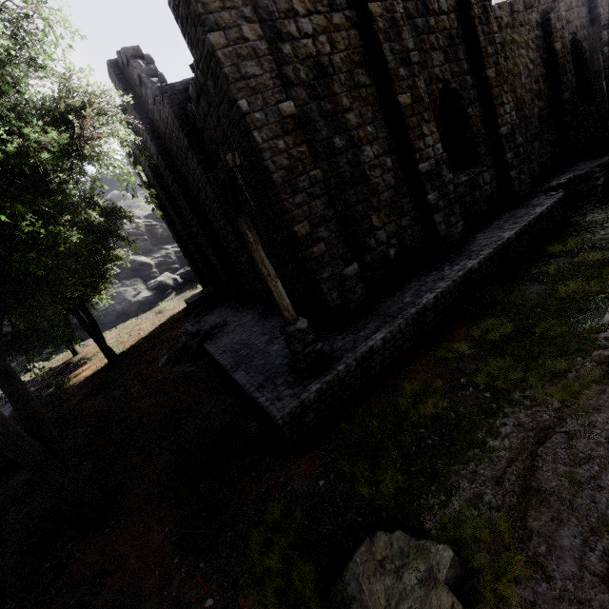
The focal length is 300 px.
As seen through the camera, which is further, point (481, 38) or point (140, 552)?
point (481, 38)

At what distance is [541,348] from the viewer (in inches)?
233

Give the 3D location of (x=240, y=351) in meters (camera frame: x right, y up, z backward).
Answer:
(-2.25, -1.65, -10.65)

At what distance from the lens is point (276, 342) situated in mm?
9977

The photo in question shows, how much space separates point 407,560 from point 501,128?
13.6m

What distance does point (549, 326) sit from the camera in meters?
6.27

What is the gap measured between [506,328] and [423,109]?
23.1 ft

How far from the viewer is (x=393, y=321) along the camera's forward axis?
24.7ft

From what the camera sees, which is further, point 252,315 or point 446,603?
point 252,315

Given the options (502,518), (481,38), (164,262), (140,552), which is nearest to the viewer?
(502,518)

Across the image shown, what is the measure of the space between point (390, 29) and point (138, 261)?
3171cm

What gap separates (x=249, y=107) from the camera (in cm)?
691

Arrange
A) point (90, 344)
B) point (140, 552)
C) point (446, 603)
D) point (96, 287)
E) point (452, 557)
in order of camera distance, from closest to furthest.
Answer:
point (446, 603)
point (452, 557)
point (140, 552)
point (96, 287)
point (90, 344)

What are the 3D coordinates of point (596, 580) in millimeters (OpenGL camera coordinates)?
(2737, -2594, -2857)

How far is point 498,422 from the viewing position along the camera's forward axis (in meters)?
4.79

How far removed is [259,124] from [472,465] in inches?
307

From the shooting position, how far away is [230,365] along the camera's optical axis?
31.3ft

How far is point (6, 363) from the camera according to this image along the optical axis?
22.6 ft

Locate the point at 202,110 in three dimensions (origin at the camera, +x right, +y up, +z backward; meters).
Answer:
(-3.20, 6.06, -9.52)

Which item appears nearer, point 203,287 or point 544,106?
point 544,106

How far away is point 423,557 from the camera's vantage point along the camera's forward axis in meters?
3.43

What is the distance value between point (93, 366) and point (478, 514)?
2063 cm

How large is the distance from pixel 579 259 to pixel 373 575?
928 cm
